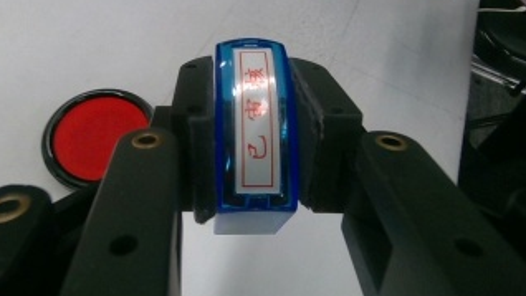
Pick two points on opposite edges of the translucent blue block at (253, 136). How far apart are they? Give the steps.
Physical size ≈ 2.0 cm
Endpoints: (215, 136), (296, 136)
Size in pixels = 296 − 215 = 81 px
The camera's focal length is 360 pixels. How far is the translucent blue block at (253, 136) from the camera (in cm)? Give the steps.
Depth = focal length × physical size / size in pixels = 360 × 2.0 / 81 = 8.9 cm
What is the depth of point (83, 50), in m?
0.257
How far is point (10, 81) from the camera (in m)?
0.237
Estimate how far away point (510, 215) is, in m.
0.065
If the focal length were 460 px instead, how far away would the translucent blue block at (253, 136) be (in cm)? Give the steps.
Depth = focal length × physical size / size in pixels = 460 × 2.0 / 81 = 11.4 cm
